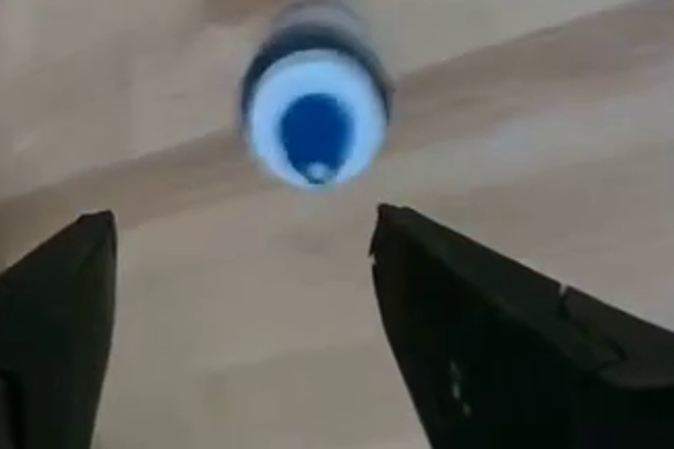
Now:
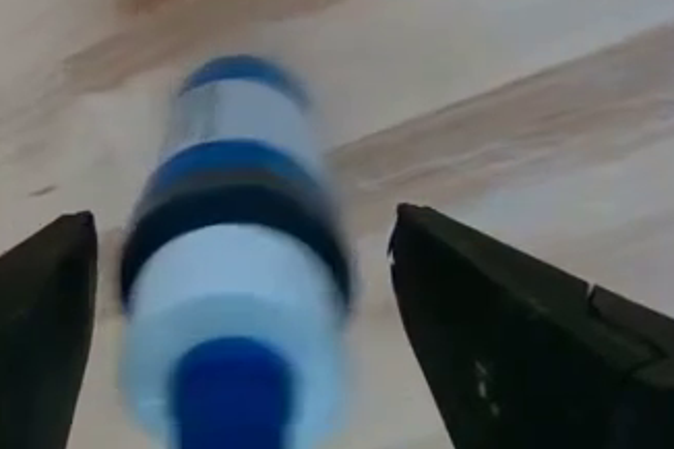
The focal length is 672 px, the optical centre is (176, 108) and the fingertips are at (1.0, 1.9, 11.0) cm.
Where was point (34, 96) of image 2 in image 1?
[174, 23]
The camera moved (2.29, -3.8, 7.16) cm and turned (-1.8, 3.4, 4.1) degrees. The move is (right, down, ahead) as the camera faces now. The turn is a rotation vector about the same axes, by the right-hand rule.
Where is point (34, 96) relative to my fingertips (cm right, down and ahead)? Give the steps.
Same point in image 1: (174, 23)
Lens distortion: small
Corrected for the turn = (174, 23) rotated by (1.8, -3.4, -4.1) degrees = (127, 3)
Parallax in x = 127 − 34 = 93 px
Pixels from centre = 127 − 176 = -49 px
Depth = (focal length × move right − pixels from centre × move ahead) / parallax = (672 × 2.29 − (-49) × 7.16) / 93 = (1538.88 − (-350.84)) / 93 = 1889.72 / 93 = 20.3 cm
Right of the camera = (x − centre x) × depth / focal length = (34 − 176) × 20.3 / 672 = -4.3 cm
Down from the camera = (y − centre y) × depth / focal length = (96 − 108) × 20.3 / 672 = -0.4 cm
Offset = (right, down, depth) − fingertips = (-4.3, -0.4, 20.3) − (1.0, 1.9, 11.0) = (-5.3, -2.3, 9.3) cm
Between the fingers? no
